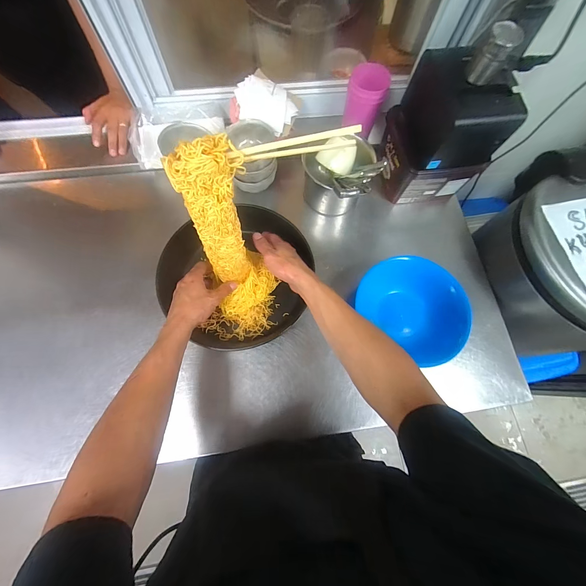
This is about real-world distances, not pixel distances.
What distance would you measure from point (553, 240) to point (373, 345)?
0.43 m

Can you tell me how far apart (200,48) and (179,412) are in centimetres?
156.4

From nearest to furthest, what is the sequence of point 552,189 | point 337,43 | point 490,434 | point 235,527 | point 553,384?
1. point 235,527
2. point 552,189
3. point 337,43
4. point 553,384
5. point 490,434

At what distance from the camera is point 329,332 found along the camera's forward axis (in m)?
0.41

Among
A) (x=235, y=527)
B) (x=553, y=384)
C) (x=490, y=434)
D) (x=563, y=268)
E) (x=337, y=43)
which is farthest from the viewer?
(x=490, y=434)

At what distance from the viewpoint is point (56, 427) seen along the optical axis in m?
0.52

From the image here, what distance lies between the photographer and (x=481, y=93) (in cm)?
48.2

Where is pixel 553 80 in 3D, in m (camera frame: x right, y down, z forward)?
(0.561, -0.459, 0.597)

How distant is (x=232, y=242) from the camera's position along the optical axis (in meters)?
0.42

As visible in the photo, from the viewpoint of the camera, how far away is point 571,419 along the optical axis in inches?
55.13

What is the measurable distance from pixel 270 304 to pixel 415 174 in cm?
41.4

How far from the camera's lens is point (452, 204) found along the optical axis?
0.70m

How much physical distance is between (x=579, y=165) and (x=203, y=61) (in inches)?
59.62

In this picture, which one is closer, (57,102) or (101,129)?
(101,129)

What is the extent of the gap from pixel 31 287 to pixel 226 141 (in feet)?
1.98

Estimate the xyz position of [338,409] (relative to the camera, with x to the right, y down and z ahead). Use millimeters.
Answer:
(88, 226, 537)

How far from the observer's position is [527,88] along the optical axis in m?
0.65

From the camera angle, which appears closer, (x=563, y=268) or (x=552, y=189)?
(x=563, y=268)

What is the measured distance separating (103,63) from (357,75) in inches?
22.18

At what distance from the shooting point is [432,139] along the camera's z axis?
53.3 centimetres

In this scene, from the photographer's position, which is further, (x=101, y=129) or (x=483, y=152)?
(x=101, y=129)

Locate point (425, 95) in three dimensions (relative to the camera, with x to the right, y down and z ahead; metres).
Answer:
(0.253, -0.379, 0.530)

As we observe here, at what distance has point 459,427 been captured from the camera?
0.27 m
